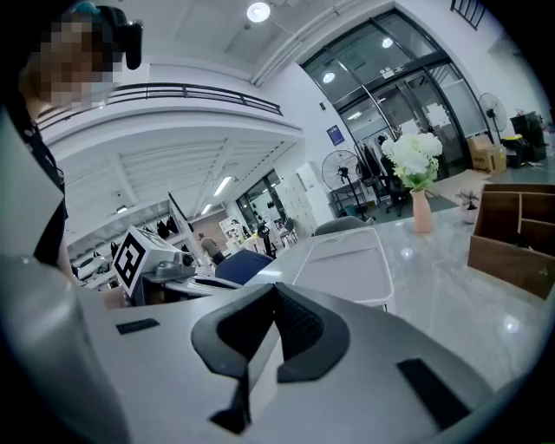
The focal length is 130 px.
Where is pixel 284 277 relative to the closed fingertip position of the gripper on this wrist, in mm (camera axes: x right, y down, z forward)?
(38, 180, 391)

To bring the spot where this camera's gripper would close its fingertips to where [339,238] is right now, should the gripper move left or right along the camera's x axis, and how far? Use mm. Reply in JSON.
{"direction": "right", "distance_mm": 202}

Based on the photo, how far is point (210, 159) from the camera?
2.62 m

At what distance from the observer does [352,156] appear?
2645 mm

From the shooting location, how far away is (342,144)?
8.853 feet

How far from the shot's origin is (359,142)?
2.48 m

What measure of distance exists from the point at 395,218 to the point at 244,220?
454.8 cm

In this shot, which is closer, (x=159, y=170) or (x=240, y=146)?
(x=159, y=170)

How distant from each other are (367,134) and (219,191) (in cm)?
438.2

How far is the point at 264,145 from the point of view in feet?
11.03

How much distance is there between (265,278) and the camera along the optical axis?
0.56 meters

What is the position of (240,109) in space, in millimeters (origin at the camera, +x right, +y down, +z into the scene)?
(-608, -1834, 1766)

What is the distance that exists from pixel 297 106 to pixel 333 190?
2555 mm

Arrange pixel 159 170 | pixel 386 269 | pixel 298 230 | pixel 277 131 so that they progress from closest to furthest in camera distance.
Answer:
pixel 386 269
pixel 159 170
pixel 277 131
pixel 298 230

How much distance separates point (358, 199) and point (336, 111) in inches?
89.41

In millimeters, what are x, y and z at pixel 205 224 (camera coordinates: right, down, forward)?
(-2767, 195, 4719)

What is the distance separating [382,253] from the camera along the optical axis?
0.22 metres

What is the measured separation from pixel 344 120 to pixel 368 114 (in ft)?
2.06

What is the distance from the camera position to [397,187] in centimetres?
159.1

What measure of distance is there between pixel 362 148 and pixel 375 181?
83.9 cm

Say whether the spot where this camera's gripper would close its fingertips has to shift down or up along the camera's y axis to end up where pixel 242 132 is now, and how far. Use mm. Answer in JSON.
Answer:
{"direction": "up", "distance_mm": 1533}

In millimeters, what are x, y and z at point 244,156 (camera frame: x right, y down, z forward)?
(-901, -1765, 3414)

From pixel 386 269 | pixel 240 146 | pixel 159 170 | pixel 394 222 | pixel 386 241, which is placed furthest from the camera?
pixel 240 146

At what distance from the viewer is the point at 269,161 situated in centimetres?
413.8

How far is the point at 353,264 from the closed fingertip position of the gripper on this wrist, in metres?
0.23

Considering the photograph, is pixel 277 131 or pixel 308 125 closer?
pixel 277 131

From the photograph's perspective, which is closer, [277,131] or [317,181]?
[277,131]
